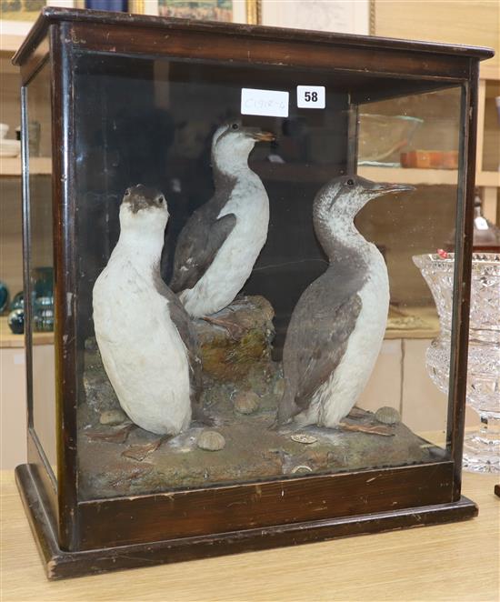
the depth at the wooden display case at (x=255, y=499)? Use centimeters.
142.5 centimeters from the camera.
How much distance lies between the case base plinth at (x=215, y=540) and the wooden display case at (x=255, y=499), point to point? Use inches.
Around 2.8 inches.
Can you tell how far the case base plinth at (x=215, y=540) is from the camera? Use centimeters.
Roughly 139.5 centimeters.
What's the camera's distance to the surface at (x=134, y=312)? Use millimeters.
Approximately 1396 millimeters.
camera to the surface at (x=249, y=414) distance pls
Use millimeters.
It's 1490 millimeters away.
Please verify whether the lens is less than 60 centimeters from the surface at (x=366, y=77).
no
